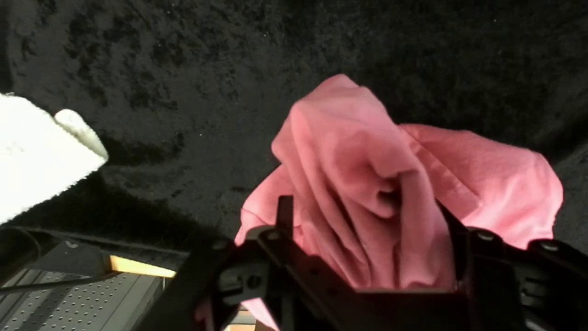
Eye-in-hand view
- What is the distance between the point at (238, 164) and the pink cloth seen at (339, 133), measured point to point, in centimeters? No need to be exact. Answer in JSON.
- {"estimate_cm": 10}
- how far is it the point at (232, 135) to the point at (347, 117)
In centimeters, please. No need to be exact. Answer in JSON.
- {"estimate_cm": 9}
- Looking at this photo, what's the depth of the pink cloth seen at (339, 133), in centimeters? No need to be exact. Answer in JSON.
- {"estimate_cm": 15}
